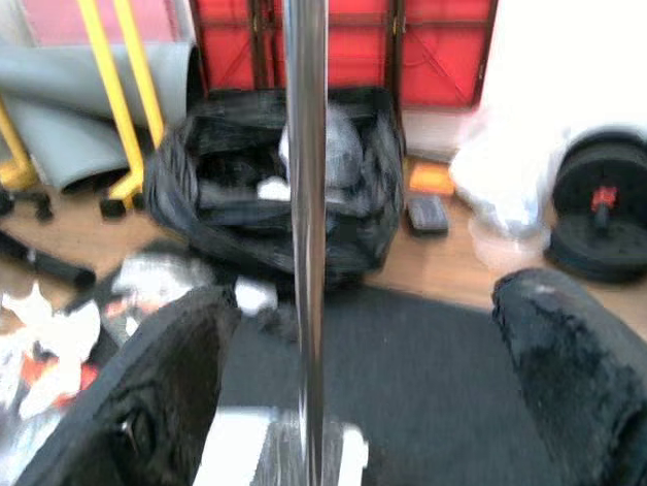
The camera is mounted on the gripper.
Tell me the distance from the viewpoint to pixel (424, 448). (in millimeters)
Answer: 589 millimeters
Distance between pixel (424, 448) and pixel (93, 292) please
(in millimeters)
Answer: 728 millimeters
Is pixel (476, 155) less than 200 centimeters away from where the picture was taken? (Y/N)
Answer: Y
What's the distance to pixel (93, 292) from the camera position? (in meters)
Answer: 0.895 meters
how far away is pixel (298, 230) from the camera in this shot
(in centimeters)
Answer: 19.4 centimeters
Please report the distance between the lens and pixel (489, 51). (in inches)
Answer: 42.6 inches
